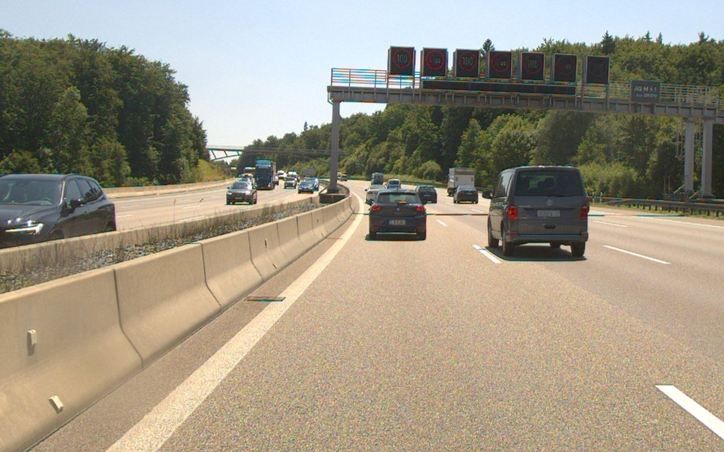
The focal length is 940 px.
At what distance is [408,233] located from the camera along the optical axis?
26.5 m

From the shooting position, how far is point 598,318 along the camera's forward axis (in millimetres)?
10992

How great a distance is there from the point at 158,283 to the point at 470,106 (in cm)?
4649

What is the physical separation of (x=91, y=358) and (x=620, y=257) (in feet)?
50.3

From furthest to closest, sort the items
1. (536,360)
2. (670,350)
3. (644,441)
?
(670,350) → (536,360) → (644,441)

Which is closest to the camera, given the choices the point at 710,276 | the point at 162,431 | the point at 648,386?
the point at 162,431

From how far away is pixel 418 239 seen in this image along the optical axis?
27.6m

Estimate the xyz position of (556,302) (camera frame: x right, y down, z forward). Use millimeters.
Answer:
(2594, 977, 12436)

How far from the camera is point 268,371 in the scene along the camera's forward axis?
7930 mm

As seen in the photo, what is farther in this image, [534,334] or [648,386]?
[534,334]

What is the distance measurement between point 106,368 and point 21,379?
4.55 ft

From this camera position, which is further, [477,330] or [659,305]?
[659,305]

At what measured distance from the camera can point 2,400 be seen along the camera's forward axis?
549 cm

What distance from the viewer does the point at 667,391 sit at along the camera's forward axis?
274 inches

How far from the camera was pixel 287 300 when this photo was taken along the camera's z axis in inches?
503

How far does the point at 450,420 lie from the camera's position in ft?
20.5

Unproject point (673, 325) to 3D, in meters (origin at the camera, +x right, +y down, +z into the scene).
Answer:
(3.49, 1.07, 10.37)

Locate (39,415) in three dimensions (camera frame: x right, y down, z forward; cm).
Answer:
(-192, 108, 580)

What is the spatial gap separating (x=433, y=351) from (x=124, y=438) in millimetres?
3643

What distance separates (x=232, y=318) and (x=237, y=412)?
15.0 feet

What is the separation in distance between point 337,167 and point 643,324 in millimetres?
44443

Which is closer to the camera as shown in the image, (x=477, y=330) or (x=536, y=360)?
(x=536, y=360)

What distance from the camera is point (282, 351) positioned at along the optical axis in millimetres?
8859
